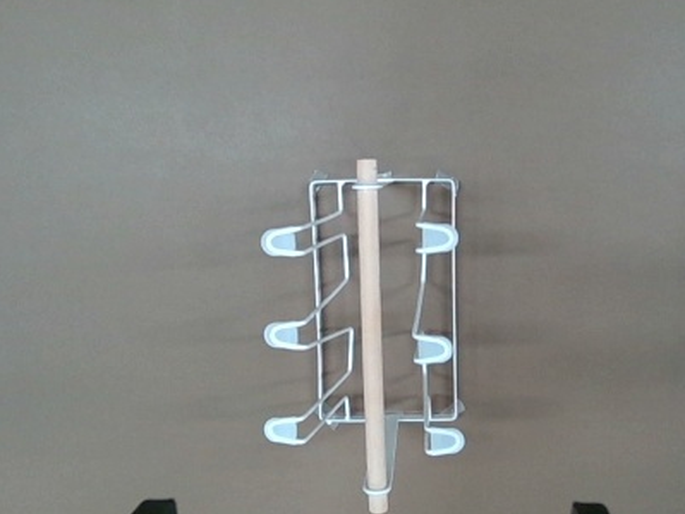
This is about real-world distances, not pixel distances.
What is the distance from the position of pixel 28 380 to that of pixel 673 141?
65.8cm

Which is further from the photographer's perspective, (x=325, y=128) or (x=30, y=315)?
(x=30, y=315)

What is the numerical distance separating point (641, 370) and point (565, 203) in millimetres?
177

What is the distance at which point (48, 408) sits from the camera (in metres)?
0.686

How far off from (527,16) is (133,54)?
0.356m

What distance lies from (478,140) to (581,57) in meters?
0.116

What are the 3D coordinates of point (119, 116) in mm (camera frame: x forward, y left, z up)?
(642, 203, 128)

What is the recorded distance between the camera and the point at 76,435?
0.686 m

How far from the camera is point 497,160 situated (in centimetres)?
60.1

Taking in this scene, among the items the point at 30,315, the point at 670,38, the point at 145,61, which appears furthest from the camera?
the point at 30,315

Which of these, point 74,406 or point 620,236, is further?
point 74,406

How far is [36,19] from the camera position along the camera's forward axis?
0.641 metres

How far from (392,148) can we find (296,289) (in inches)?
6.29

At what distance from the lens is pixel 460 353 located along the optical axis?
2.054 feet

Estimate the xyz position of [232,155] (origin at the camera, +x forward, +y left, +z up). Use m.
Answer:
(0.633, 0.099, 0.092)

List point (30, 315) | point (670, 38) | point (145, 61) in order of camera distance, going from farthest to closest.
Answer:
point (30, 315)
point (145, 61)
point (670, 38)

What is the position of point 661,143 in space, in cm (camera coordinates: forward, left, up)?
(58.0, -29.0, 10.3)

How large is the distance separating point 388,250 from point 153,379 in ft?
0.867

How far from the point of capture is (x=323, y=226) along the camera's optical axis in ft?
2.049

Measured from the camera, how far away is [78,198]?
0.656m

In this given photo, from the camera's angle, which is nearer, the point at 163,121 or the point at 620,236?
the point at 620,236

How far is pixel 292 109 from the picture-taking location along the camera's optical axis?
620 millimetres

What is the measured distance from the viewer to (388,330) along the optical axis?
631mm
